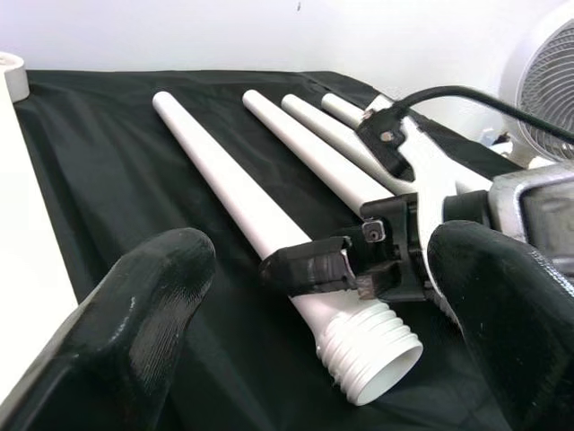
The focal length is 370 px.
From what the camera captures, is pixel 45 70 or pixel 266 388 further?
pixel 45 70

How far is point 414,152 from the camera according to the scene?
188 millimetres

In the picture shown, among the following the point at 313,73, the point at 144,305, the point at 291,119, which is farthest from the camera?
the point at 313,73

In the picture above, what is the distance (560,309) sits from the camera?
0.192 ft

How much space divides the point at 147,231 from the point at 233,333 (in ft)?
0.349

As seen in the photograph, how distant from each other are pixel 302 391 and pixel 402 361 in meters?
0.057

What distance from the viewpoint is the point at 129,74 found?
1.676ft

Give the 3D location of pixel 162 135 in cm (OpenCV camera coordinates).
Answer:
(-13.7, -8.6, 38.4)

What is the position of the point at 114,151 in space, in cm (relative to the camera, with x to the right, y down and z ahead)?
(-16.5, -6.0, 33.6)

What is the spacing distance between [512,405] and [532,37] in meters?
0.698

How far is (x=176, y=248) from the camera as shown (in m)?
0.080

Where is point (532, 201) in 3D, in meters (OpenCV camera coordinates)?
(0.105, -0.006, 0.156)

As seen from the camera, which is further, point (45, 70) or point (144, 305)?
point (45, 70)

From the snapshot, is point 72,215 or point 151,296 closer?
point 151,296

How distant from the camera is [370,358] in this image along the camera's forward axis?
0.584ft

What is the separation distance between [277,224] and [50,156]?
0.214 metres

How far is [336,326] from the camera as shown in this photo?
0.190 metres

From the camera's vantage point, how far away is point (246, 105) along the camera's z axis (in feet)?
1.621

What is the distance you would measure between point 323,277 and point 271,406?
0.068 metres

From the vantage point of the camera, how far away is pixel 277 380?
0.610ft

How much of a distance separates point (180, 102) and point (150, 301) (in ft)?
1.491

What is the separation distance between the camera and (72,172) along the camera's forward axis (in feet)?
0.974

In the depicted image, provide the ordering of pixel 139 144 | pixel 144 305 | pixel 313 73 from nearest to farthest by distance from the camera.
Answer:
pixel 144 305, pixel 139 144, pixel 313 73
